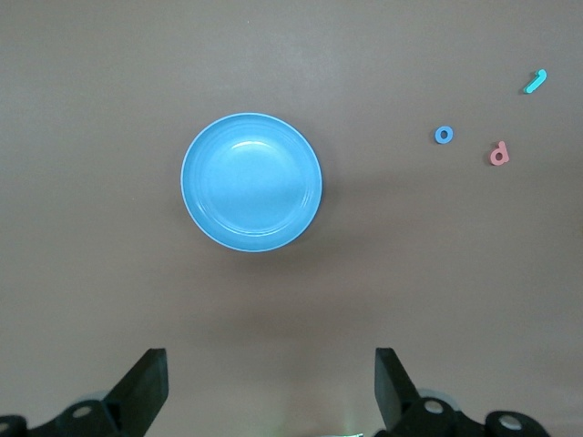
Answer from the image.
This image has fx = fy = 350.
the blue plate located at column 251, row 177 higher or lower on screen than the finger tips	higher
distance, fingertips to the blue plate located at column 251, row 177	37.4 cm
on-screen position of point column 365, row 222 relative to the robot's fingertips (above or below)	above
